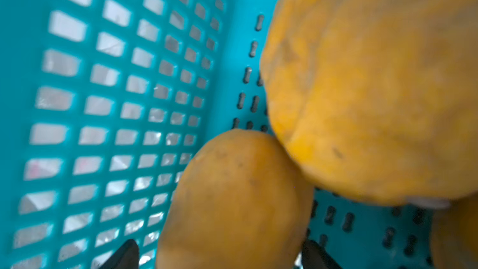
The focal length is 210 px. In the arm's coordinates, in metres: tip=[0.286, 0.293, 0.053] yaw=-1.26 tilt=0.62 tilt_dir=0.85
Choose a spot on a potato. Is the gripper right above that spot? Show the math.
Potato: at (233, 216)
Spot straight below the gripper: (225, 249)
Gap right in the image ~ 0.008 m
Gap up in the image ~ 0.018 m
Image right, in the arm's axes = (cos(yaw), sin(yaw)) = (cos(-1.26), sin(-1.26)) = (0.306, -0.952)
Image up, in the arm's axes = (-sin(yaw), cos(yaw)) = (0.952, 0.306)
Move = gap right * image right + gap up * image up = 0.008 * (0.306, -0.952) + 0.018 * (0.952, 0.306) = (0.020, -0.002) m
New position = tip + move = (0.286, 0.293) + (0.020, -0.002) = (0.306, 0.291) m
Distance to move = sqrt(0.020**2 + (-0.002)**2) = 0.02010 m
Lined up (within 0.02 m)? 0.02010 >= 0.02, so no
